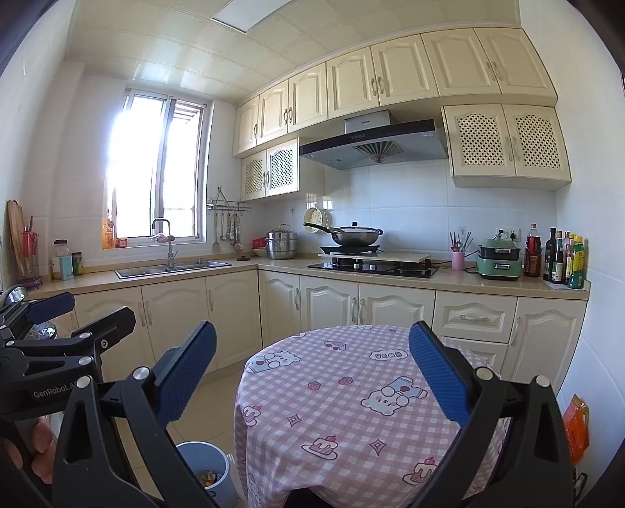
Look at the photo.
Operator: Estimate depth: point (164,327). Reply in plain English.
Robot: Along the camera's viewing axis, point (164,327) is 116.4 centimeters out.
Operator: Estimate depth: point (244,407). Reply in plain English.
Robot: Along the camera's viewing axis, point (244,407) is 35.6 centimeters out.
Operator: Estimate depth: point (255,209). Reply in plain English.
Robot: Along the camera's viewing axis, point (255,209) is 236.7 centimeters out.
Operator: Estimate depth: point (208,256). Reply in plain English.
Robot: Along the camera's viewing axis, point (208,256) is 199.1 centimeters out.
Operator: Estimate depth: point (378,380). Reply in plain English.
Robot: Along the camera's viewing axis, point (378,380) is 44.1 centimeters out.
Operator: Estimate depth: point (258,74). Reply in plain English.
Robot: Along the camera's viewing axis, point (258,74) is 158.0 centimeters out.
